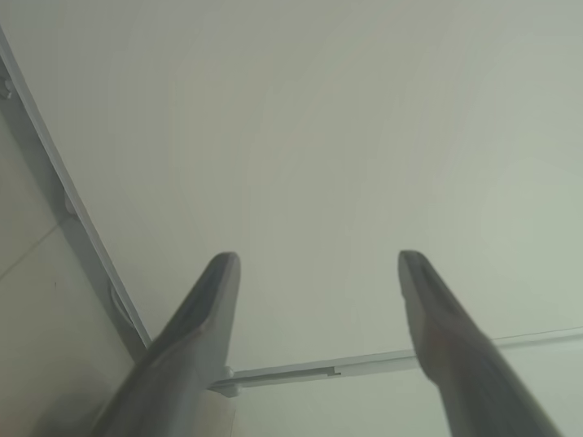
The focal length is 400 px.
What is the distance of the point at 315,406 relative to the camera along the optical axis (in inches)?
41.80

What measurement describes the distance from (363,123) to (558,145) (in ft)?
1.17

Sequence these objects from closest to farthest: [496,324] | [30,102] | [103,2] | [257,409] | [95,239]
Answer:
[103,2]
[30,102]
[95,239]
[496,324]
[257,409]

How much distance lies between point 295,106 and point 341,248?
299 mm

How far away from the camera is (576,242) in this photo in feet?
2.53

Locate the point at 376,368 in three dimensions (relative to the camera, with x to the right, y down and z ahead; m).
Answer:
(0.216, 0.382, 0.983)

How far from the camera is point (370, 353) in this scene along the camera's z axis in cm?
95.7

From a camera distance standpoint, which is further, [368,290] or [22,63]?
[368,290]

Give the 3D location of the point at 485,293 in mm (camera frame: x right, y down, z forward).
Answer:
(434, 168, 850)

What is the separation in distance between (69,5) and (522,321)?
3.507ft

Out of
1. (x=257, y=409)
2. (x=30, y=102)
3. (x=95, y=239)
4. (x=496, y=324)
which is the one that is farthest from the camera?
(x=257, y=409)

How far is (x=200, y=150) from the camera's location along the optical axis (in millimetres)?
713

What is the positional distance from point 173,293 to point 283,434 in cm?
57.4

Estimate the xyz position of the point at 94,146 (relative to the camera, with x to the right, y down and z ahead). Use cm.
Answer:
(-33.8, -12.3, 71.6)

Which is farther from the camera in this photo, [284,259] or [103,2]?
[284,259]

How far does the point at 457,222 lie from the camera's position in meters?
0.77

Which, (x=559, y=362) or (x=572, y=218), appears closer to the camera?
(x=572, y=218)

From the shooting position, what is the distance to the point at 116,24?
0.62m

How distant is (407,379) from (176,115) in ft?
2.72

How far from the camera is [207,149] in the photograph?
71.1 centimetres

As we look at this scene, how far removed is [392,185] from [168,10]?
0.46m

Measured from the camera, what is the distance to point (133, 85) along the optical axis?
662mm

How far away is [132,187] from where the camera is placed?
0.75 meters
